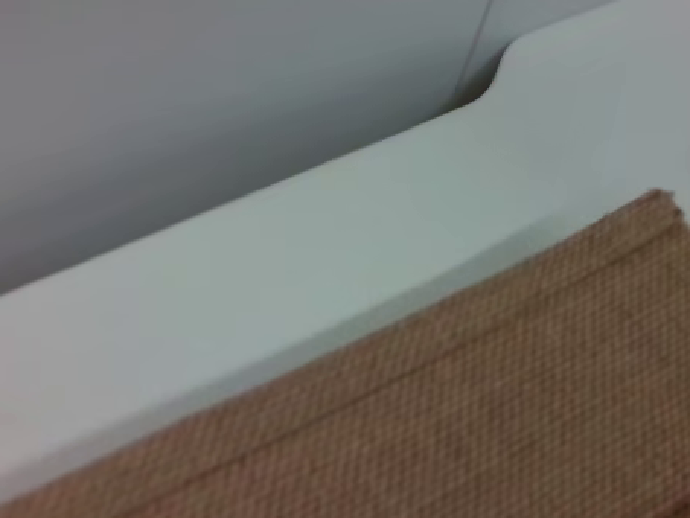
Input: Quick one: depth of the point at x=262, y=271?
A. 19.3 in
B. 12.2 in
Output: B
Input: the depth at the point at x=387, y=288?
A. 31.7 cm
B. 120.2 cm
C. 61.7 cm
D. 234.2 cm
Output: A
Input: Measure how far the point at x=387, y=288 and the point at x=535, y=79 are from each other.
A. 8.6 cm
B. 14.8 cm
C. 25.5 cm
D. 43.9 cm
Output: B
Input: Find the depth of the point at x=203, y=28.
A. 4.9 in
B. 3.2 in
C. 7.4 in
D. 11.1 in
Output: D
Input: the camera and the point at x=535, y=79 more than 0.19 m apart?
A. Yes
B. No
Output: A
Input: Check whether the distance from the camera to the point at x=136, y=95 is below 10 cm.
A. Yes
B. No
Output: B
